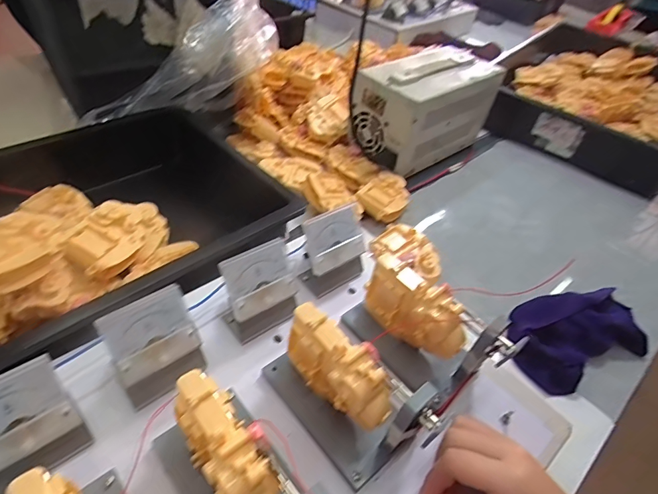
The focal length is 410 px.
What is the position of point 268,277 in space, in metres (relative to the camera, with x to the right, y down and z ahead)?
(-0.056, 0.028, 0.375)

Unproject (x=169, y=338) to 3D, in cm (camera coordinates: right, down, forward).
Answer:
(-12.8, 7.3, 31.9)

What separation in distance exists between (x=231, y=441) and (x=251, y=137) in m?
0.541

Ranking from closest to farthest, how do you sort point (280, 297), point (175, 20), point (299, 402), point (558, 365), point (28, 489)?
point (28, 489) < point (299, 402) < point (280, 297) < point (558, 365) < point (175, 20)

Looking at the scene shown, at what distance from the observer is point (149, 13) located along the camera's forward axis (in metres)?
0.554

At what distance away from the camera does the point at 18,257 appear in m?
0.338

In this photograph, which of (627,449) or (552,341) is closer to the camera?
(552,341)

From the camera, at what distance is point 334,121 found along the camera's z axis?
71.9 cm

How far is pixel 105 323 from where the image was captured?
11.42 inches

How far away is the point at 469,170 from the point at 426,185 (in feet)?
0.380

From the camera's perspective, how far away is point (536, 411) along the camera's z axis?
37.2 cm

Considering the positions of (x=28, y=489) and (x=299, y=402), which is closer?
(x=28, y=489)

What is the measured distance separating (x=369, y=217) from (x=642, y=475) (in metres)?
1.538

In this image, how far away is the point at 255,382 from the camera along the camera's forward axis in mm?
350

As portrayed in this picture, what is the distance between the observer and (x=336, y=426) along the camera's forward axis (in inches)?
12.98

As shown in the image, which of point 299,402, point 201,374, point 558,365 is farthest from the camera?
point 558,365

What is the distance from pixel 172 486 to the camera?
0.950ft

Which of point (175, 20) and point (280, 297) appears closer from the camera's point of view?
point (280, 297)

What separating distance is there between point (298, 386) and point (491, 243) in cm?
43.4

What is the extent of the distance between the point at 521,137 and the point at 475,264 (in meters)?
0.391

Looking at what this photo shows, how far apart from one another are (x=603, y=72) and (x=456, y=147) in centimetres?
59.8

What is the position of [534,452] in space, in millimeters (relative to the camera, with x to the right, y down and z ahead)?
(171, 172, 351)

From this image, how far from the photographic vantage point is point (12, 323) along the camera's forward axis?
1.200ft
